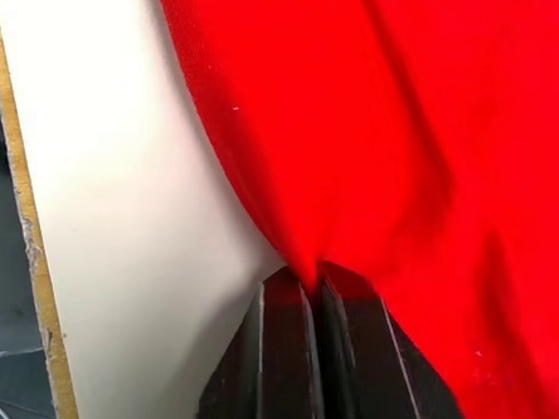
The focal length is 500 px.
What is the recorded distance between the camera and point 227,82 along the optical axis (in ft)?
0.34

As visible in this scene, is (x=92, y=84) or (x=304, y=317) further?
(x=92, y=84)

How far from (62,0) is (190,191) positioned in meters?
0.06

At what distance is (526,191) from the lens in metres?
0.11

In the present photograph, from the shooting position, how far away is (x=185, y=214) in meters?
0.10

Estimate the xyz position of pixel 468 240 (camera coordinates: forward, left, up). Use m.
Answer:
(0.099, -0.038, -0.006)

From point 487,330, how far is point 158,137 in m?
0.08

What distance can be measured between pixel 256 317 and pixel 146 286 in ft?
0.10

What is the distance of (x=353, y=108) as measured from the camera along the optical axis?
0.355 ft

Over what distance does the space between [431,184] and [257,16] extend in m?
0.05

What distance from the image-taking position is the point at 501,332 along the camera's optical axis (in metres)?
0.09

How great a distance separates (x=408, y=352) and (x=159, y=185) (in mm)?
59

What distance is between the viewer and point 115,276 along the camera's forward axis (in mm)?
94

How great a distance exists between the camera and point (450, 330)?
9.4 centimetres

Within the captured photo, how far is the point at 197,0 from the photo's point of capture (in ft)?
0.36

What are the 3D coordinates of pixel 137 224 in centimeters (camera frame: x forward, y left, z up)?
(9.8, 2.8, -0.3)

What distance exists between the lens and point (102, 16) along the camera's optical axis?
115 millimetres

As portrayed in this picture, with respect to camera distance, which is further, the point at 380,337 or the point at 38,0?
the point at 38,0

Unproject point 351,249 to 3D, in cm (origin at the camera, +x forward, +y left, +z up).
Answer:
(9.6, -1.4, -0.8)

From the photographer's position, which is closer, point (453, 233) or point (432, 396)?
point (432, 396)

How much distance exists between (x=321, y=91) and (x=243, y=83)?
17mm
